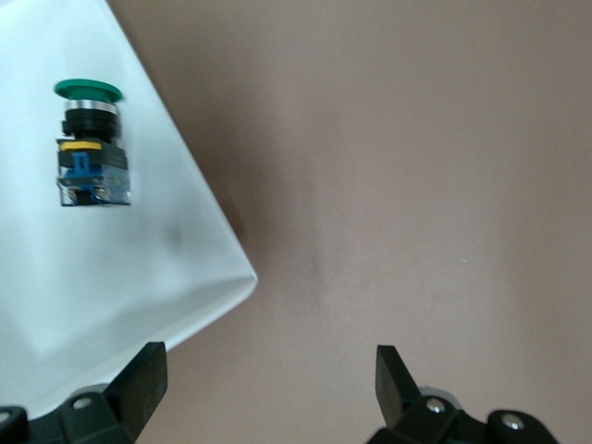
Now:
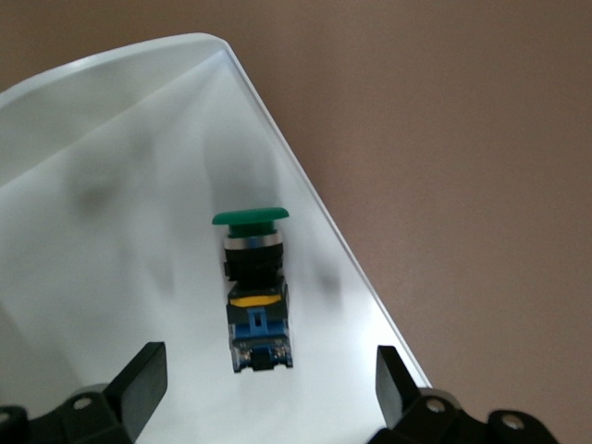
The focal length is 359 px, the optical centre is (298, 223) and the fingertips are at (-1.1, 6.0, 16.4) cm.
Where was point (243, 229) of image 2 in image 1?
[79, 93]
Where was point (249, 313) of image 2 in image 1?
[74, 157]
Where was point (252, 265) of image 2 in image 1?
[82, 121]
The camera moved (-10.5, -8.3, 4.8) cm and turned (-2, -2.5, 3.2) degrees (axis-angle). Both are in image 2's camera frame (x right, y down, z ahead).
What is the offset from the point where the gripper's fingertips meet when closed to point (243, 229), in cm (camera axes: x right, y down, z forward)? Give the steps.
Match in image 1: (79, 93)
Lens distortion: small
Corrected for the turn = (79, 93) rotated by (2, 2.5, -3.2) degrees = (90, 94)
Shift in x = 90 - 243 = -153 px
Pixels from centre = 90 - 298 = -208 px
Depth = (focal length * move right - pixels from centre * move ahead) / shift = (359 * (-10.5) - (-208) * 4.8) / (-153) = (-3769.5 - (-998.4)) / (-153) = -2771.1 / (-153) = 18.1 cm
Right of the camera = (x - centre x) * depth / focal length = (243 - 298) * 18.1 / 359 = -2.8 cm
Down from the camera = (y - centre y) * depth / focal length = (229 - 223) * 18.1 / 359 = 0.3 cm
Offset = (right, down, depth) - fingertips = (-2.8, 0.3, 18.1) - (-1.1, 6.0, 16.4) = (-1.7, -5.7, 1.7) cm
Between the fingers? no
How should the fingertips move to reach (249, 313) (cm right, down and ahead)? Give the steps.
Match in image 1: (74, 157)
Lens distortion: small
Corrected for the turn = (74, 157) rotated by (2, 2.5, -3.2) degrees = (90, 158)
Shift in x = 90 - 249 = -159 px
Pixels from centre = 90 - 298 = -208 px
Depth = (focal length * move right - pixels from centre * move ahead) / shift = (359 * (-10.5) - (-208) * 4.8) / (-159) = (-3769.5 - (-998.4)) / (-159) = -2771.1 / (-159) = 17.4 cm
Right of the camera = (x - centre x) * depth / focal length = (249 - 298) * 17.4 / 359 = -2.4 cm
Down from the camera = (y - centre y) * depth / focal length = (313 - 223) * 17.4 / 359 = 4.4 cm
Offset = (right, down, depth) - fingertips = (-2.4, 4.4, 17.4) - (-1.1, 6.0, 16.4) = (-1.3, -1.6, 1.0) cm
Between the fingers? maybe
